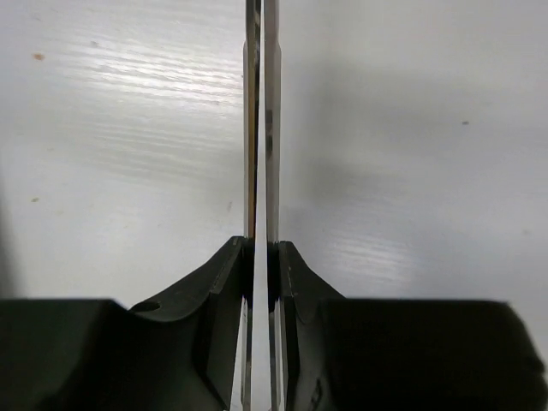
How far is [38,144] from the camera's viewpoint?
0.604ft

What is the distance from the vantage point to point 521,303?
21.7 centimetres

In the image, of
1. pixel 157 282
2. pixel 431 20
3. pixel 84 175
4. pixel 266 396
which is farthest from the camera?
pixel 266 396

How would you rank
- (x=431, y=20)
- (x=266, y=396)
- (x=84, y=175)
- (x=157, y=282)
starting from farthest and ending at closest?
(x=266, y=396), (x=157, y=282), (x=84, y=175), (x=431, y=20)

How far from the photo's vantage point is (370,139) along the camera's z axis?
18.4 centimetres

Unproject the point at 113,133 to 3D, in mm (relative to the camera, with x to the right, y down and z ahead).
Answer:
(-88, -41, 183)

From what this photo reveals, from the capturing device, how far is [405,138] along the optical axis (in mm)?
184

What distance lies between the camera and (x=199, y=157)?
0.613 feet

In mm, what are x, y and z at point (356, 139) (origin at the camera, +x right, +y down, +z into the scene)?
(45, -38, 184)

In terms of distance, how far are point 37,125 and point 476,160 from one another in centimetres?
24.4

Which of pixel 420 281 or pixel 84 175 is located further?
pixel 420 281

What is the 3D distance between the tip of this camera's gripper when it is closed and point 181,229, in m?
0.071

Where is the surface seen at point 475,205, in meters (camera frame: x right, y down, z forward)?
(0.119, -0.002, 0.197)

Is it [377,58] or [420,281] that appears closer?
[377,58]

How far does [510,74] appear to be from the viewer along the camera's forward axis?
0.571 feet

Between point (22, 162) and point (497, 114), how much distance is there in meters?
0.264

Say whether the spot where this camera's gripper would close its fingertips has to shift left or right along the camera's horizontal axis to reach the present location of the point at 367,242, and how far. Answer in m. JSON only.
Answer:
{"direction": "right", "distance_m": 0.063}

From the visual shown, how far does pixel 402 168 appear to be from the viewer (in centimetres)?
18.9

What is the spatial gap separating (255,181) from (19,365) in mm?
164

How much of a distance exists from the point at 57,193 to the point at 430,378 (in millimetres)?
216

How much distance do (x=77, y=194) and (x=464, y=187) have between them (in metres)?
0.224

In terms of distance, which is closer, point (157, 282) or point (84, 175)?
point (84, 175)

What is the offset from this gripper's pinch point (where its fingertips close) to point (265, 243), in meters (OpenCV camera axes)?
(0.001, 0.004, 0.055)

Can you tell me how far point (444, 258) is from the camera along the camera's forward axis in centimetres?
20.7

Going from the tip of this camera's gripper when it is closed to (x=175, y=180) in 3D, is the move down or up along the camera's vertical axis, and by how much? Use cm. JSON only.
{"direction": "up", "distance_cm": 3.3}

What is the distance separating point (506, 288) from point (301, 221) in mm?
141

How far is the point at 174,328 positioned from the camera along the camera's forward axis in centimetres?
4.6
